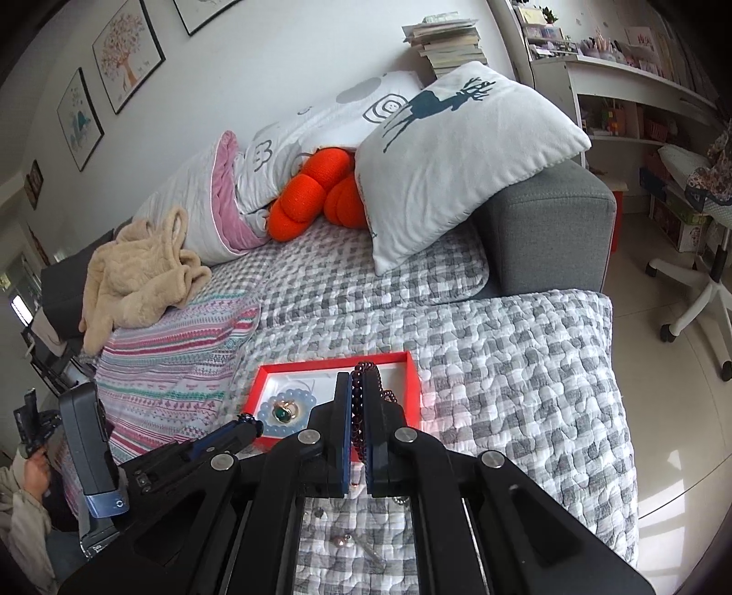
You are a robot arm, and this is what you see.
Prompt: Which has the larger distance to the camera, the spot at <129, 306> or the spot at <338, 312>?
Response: the spot at <129, 306>

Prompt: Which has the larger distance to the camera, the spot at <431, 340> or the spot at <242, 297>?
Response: the spot at <242, 297>

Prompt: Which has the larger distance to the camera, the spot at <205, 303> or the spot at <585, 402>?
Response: the spot at <205, 303>

